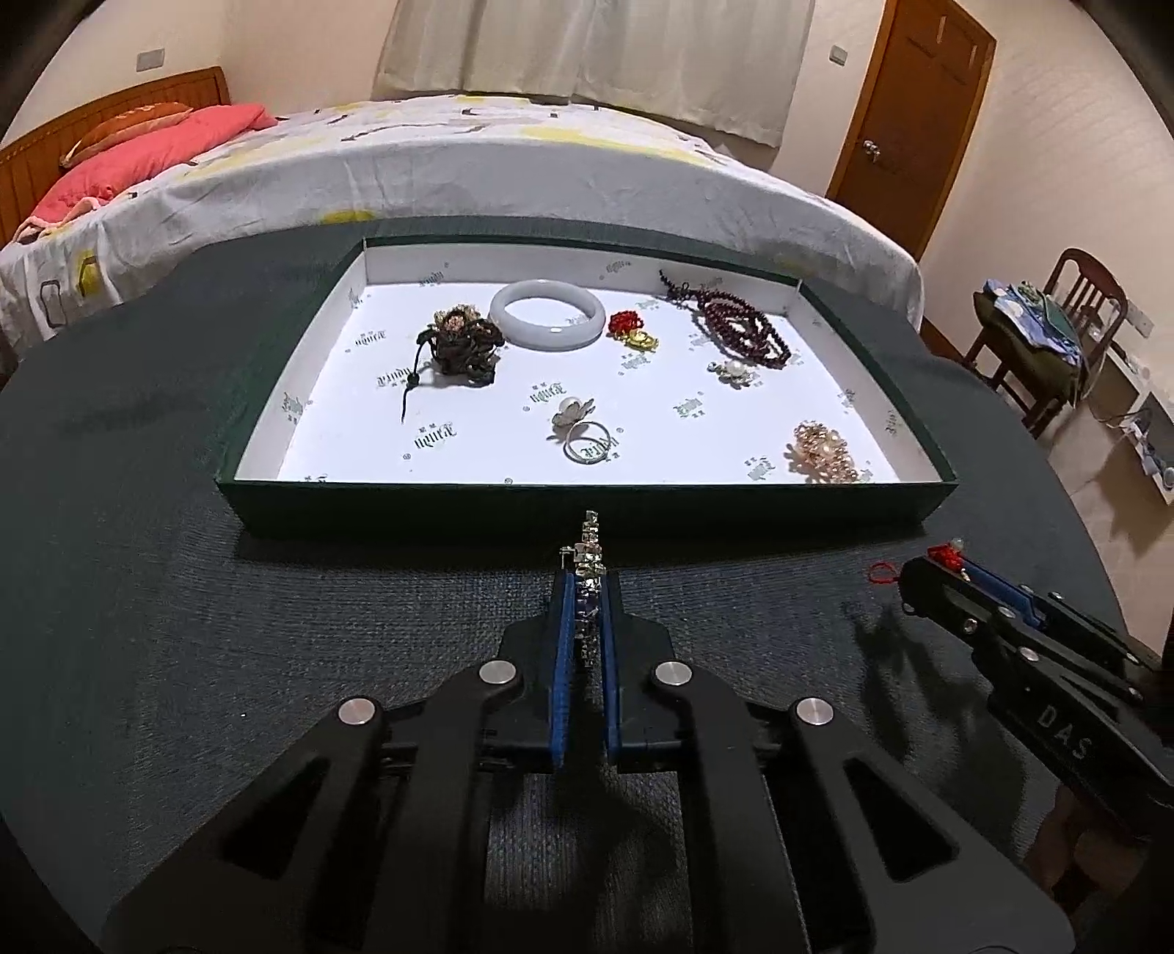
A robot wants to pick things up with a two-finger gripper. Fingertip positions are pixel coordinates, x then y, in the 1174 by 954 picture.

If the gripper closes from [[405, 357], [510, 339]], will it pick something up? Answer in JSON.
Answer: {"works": true}

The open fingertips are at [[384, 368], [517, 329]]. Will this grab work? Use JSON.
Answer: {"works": false, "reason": "blocked"}

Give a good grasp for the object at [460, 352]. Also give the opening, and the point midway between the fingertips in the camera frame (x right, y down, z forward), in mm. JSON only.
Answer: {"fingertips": [[398, 342], [531, 352]], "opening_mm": 71, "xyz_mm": [-65, -66, 223]}

